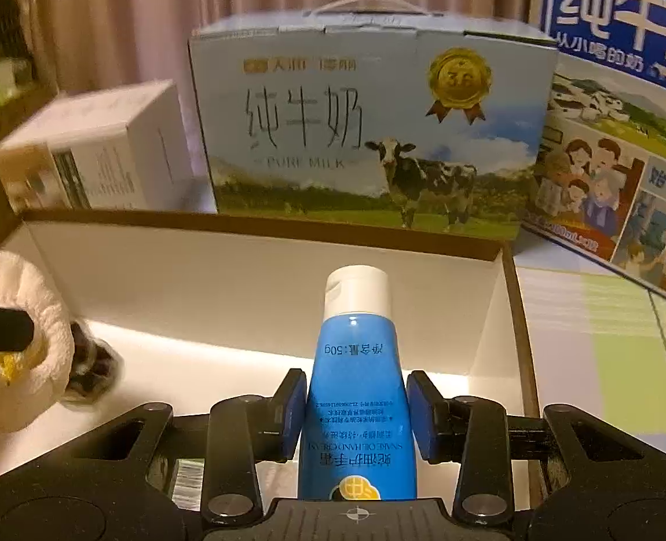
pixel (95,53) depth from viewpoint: 49.7 inches
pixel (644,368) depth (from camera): 10.7 inches
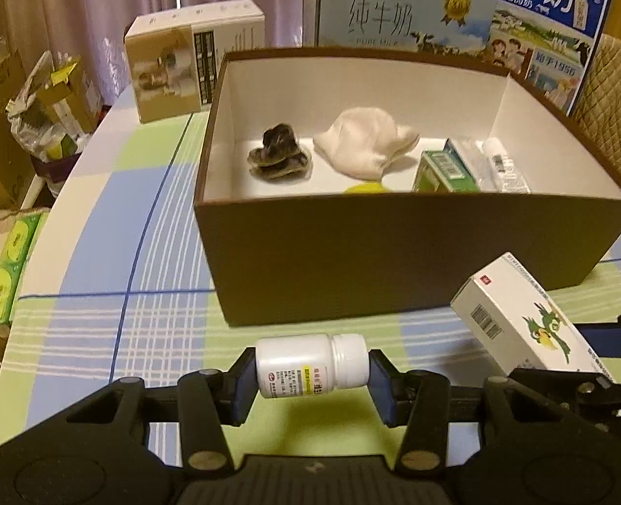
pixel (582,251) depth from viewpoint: 9.7 inches
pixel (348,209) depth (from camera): 7.3 inches
